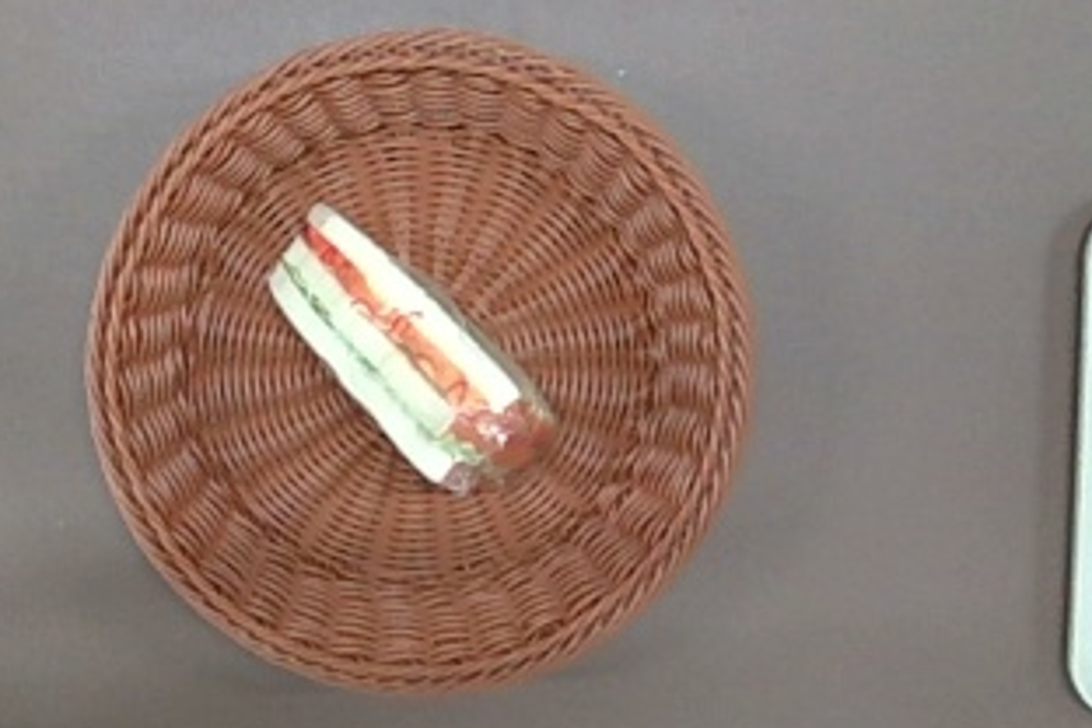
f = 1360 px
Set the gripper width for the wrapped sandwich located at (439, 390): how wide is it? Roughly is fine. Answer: 5 centimetres wide.
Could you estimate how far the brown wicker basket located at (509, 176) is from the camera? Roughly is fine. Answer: Roughly 60 centimetres.
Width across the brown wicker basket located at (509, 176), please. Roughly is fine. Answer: 28 centimetres wide.
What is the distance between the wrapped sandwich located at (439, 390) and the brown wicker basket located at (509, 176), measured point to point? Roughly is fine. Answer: Estimated: 11 centimetres.
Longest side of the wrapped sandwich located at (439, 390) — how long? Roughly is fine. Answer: It comes to about 13 centimetres.
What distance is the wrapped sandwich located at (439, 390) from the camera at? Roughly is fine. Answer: About 55 centimetres from the camera.
